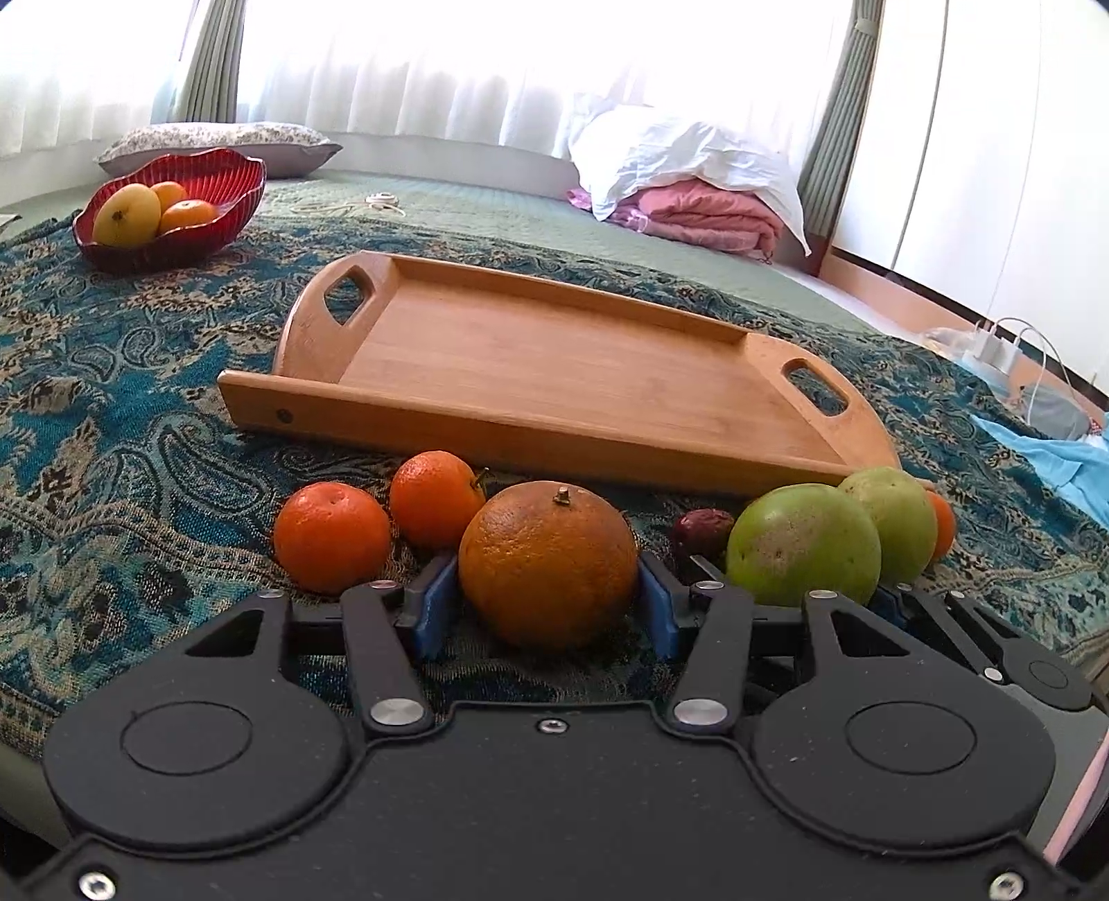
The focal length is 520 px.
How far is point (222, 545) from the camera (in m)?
0.14
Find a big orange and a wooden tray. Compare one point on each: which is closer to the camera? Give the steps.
Big orange: at (547, 561), depth ≈ 12.1 cm
Wooden tray: at (556, 360), depth ≈ 32.0 cm
Comparison: 12.1 < 32.0
Closer: big orange
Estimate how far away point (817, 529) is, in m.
0.15
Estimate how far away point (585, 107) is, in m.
1.46
